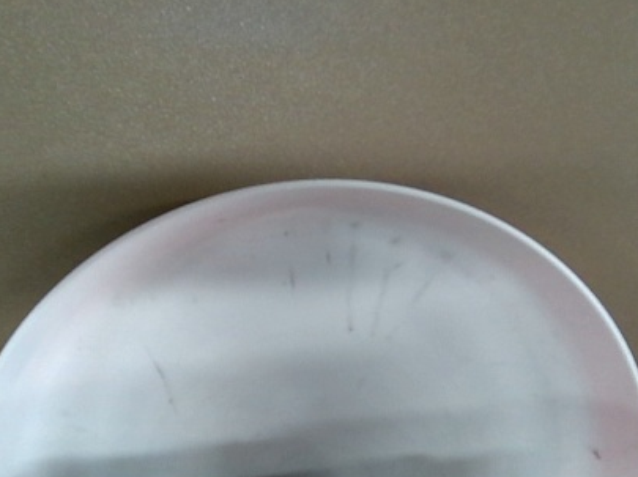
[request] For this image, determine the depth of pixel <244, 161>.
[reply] 15.7 centimetres
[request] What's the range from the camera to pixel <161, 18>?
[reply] 14.9 centimetres
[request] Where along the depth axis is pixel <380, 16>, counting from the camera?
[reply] 15.4 centimetres
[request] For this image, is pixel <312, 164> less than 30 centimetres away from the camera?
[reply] yep
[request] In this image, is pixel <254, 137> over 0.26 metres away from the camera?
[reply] nope
